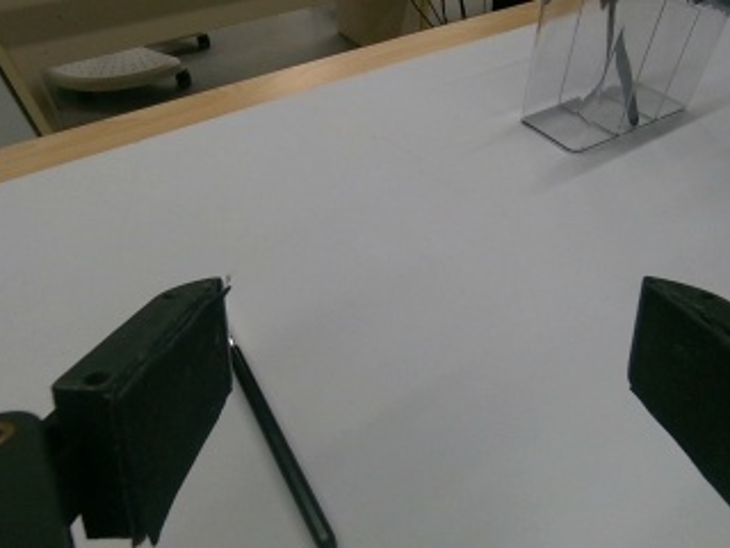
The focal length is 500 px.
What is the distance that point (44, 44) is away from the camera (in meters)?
1.171

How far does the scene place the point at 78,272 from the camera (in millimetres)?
282

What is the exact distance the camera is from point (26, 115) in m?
1.213

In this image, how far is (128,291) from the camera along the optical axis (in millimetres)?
270

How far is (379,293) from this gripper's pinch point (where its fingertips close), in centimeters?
14.8

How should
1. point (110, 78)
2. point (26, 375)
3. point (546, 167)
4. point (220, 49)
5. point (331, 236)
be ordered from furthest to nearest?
point (220, 49) > point (110, 78) > point (546, 167) > point (331, 236) > point (26, 375)

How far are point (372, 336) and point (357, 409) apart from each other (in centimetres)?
4.0

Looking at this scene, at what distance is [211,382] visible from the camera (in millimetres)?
87

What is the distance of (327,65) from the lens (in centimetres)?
50.3

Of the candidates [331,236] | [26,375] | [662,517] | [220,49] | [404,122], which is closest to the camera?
[662,517]

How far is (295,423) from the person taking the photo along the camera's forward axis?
21.2 cm

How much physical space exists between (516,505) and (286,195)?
0.738 feet

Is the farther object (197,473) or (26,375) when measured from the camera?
(26,375)

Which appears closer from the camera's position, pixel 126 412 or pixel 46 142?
pixel 126 412

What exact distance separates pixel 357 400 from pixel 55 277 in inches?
7.41

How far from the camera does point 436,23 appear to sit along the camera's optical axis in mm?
1577

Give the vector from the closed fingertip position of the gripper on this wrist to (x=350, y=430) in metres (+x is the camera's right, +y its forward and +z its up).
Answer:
(-0.019, 0.095, -0.058)

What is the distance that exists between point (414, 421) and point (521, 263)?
0.113 metres

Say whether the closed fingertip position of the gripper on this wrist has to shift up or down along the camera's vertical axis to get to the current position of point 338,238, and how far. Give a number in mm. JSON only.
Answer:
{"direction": "up", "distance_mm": 28}

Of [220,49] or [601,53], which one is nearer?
[601,53]

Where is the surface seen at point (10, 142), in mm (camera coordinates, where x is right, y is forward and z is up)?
(-863, 1221, 319)

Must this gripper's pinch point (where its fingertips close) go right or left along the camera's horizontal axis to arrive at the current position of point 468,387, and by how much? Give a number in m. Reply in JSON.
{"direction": "right", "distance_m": 0.033}

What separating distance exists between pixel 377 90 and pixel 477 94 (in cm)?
8.4

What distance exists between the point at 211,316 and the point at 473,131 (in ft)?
1.059

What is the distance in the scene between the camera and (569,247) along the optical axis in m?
0.277

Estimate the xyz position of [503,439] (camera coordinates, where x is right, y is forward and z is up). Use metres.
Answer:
(0.057, 0.202, -0.068)

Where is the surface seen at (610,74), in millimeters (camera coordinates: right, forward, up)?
(153, 303, 125)
